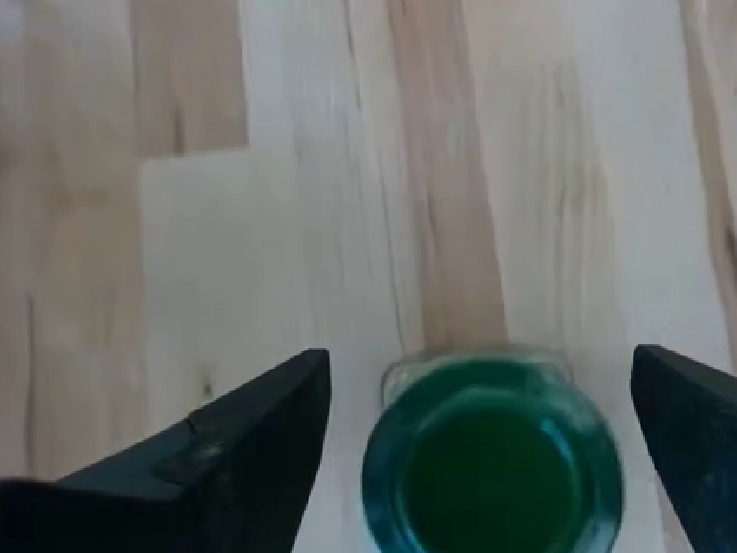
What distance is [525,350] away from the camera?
0.197m

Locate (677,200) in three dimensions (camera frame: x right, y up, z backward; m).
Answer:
(0.113, 0.028, -0.196)

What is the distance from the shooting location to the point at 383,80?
0.705 ft

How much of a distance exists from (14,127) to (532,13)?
206 millimetres

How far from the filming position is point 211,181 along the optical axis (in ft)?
0.720

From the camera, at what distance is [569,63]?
0.206 m

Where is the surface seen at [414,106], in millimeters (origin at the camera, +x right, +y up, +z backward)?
(18, 64, -212)

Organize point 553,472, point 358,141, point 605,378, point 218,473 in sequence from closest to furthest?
point 218,473 → point 553,472 → point 605,378 → point 358,141

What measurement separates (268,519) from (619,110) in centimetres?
19.0

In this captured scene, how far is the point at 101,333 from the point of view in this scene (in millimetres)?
218

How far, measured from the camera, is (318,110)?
0.217 meters

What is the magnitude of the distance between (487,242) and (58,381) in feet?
0.544

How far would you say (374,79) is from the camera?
0.216 metres

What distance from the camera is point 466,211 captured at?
0.206 metres

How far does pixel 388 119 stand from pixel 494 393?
0.478 feet

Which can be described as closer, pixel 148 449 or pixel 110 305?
pixel 148 449

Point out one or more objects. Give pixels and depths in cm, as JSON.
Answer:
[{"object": "green-lidded jar", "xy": [492, 475], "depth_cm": 9.0}]

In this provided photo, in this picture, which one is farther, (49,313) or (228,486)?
(49,313)
